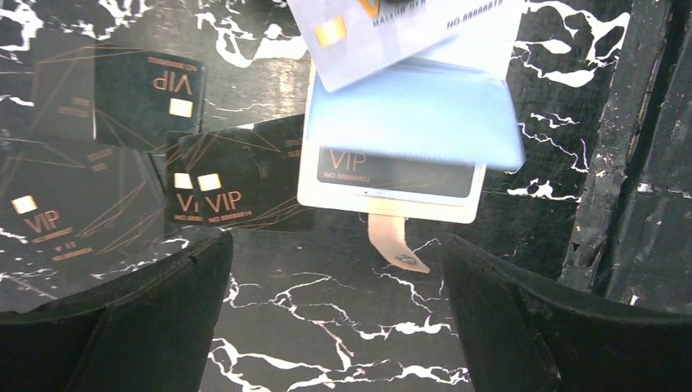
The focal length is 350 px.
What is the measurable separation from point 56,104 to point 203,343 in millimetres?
166

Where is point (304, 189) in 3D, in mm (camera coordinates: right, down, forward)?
(-20, -6, 199)

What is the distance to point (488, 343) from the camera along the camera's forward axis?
10.3 centimetres

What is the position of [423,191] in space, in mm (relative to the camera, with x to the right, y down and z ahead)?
(47, -4, 196)

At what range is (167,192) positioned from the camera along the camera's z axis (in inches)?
7.98

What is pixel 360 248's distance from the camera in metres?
0.214

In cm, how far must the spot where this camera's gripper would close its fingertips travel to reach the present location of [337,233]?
6.2

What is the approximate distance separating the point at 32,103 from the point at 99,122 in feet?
0.127

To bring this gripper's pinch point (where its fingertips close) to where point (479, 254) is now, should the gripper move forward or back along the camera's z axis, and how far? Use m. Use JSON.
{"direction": "back", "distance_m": 0.035}

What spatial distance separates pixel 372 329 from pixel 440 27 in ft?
0.579

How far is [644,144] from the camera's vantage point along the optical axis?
0.672ft

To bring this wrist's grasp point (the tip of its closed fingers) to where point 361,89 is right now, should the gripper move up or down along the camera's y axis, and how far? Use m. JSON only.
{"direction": "up", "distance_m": 0.071}

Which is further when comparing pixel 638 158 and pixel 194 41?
pixel 638 158

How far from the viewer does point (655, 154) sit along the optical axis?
0.205 metres

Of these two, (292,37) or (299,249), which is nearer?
(292,37)

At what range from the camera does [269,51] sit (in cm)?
18.8

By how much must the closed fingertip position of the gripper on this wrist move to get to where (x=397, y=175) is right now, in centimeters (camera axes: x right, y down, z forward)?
(3.4, -3.1, 4.4)

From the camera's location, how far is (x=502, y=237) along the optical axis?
0.698ft

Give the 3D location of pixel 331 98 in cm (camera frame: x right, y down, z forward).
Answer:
(-0.4, -4.9, 17.1)

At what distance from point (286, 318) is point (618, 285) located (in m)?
0.215

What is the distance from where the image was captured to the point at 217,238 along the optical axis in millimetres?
135

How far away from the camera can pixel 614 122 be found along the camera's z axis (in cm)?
20.0

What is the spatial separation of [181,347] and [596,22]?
9.56 inches

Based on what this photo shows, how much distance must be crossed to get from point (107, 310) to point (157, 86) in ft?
0.506

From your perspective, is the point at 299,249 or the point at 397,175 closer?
the point at 397,175
